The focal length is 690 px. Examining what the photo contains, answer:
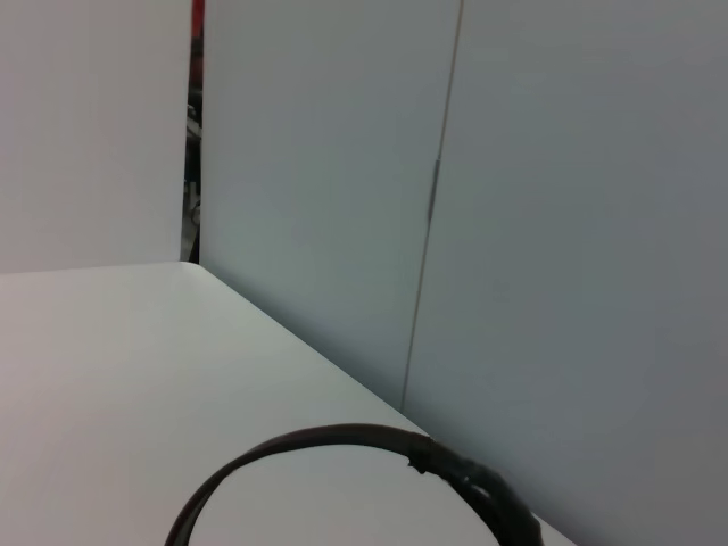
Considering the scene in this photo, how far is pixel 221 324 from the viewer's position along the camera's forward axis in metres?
0.68

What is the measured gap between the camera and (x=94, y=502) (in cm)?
40.6

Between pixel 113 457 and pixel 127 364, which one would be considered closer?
pixel 113 457

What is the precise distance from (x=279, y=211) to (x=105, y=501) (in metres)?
0.36

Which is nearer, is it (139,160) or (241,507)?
(241,507)

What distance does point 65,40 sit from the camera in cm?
67.8

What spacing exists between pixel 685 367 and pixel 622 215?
3.62 inches

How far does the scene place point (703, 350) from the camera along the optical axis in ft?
1.23

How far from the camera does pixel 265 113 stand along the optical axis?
69.7 cm

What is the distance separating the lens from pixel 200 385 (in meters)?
0.56

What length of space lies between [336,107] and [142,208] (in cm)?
30.4

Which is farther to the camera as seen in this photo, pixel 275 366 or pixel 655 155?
pixel 275 366

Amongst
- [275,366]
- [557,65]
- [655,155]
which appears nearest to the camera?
[655,155]

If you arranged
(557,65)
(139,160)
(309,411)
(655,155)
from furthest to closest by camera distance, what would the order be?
(139,160)
(309,411)
(557,65)
(655,155)

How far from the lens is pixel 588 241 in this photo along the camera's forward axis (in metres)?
0.42

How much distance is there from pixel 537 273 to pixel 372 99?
8.30 inches

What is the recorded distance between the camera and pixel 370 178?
1.904 ft

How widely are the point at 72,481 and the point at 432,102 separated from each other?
352 mm

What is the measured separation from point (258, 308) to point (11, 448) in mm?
320

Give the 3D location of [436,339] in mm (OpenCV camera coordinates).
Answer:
(51, 51, 541)

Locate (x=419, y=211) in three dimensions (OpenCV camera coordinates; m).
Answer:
(0.037, -0.050, 0.539)

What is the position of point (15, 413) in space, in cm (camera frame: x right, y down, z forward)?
(-24.6, 9.6, 48.1)

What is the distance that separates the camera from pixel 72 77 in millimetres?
695
